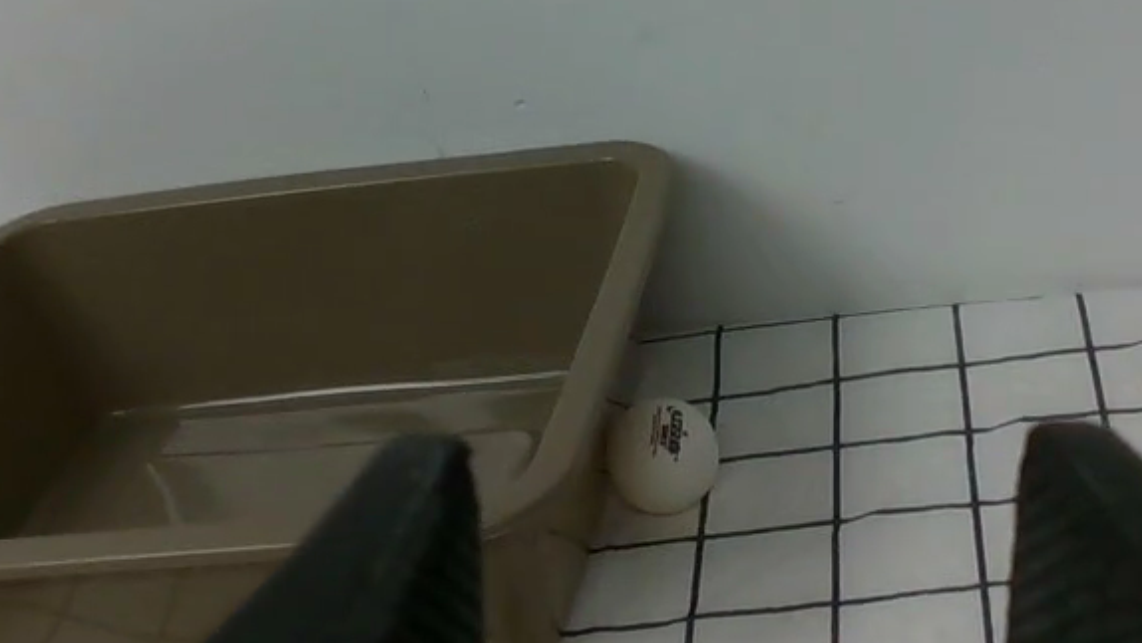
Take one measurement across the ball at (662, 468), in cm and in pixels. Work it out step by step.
Actual span ≈ 3.9 cm
Edge pixels: (662, 401), (662, 512)
Span in the image = 512 − 401 = 111 px
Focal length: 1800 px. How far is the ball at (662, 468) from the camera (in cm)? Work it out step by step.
Distance from the camera = focal length × actual span ÷ span in the image = 1800 × 3.9 ÷ 111 = 63.2 cm
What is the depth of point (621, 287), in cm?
61.9
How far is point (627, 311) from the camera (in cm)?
60.7
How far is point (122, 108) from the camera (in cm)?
73.8
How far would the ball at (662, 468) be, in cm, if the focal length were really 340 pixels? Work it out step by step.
Distance from the camera = focal length × actual span ÷ span in the image = 340 × 3.9 ÷ 111 = 11.9 cm
